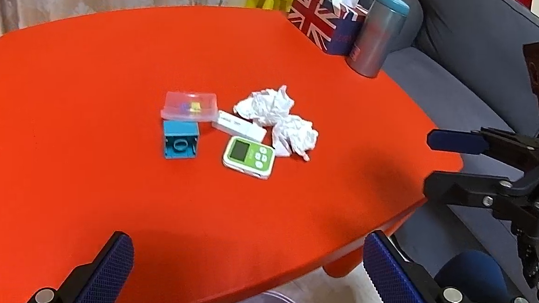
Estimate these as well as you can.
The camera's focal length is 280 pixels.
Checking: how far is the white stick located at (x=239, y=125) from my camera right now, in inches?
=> 11.8 inches.
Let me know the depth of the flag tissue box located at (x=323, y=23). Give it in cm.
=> 48.4 centimetres.
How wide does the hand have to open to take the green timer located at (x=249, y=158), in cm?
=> 4.9 centimetres.
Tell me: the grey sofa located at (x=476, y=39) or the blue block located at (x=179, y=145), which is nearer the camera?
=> The blue block.
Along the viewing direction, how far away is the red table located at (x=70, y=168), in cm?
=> 22.6 centimetres.
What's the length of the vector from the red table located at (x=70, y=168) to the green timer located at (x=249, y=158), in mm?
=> 173 millimetres.
